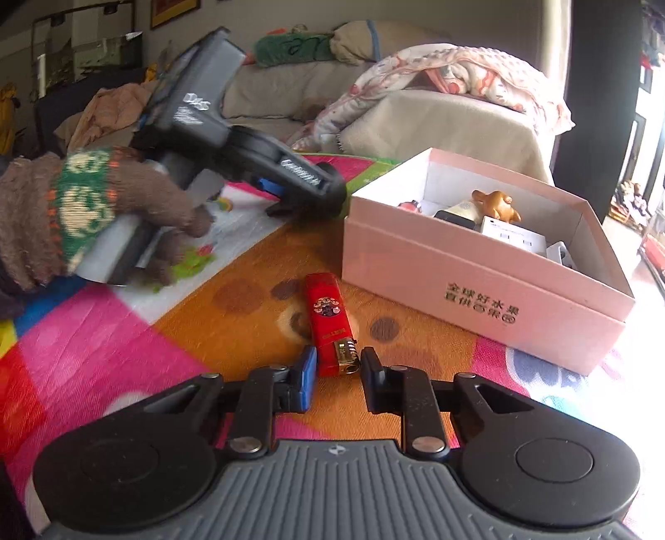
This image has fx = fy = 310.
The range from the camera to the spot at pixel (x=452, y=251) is 16.9 centimeters.
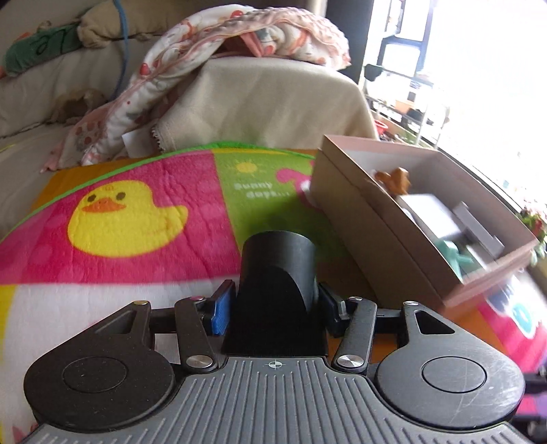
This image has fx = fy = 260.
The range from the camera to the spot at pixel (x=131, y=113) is 32.0 centimeters.
